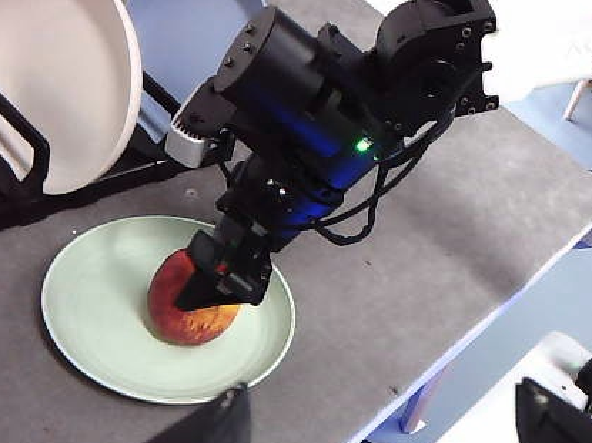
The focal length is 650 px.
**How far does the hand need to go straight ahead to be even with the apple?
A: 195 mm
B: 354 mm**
B

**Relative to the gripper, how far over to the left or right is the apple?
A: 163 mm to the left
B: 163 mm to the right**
A

